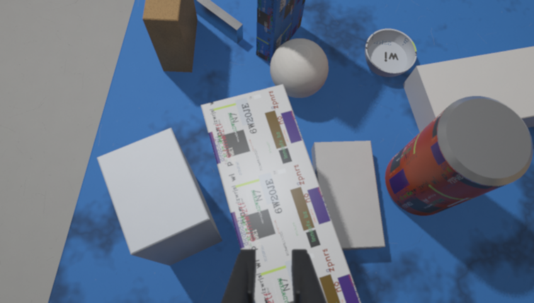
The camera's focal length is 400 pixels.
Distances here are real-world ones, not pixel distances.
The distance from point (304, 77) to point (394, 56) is 0.124 m.
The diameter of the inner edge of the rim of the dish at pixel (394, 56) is 0.050 m.
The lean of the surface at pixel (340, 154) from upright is 90°.
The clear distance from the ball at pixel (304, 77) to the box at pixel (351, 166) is 0.047 m.
